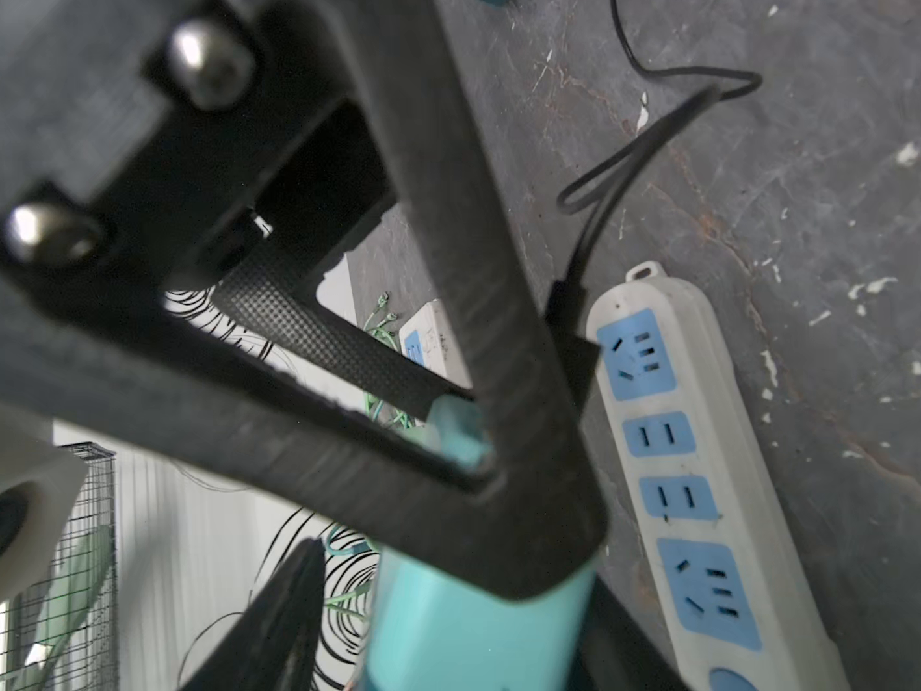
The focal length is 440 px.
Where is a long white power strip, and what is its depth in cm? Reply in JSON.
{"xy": [751, 640], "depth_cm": 16.0}
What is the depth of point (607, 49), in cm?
23.4
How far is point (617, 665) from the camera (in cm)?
6.1
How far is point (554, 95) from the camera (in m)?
0.271
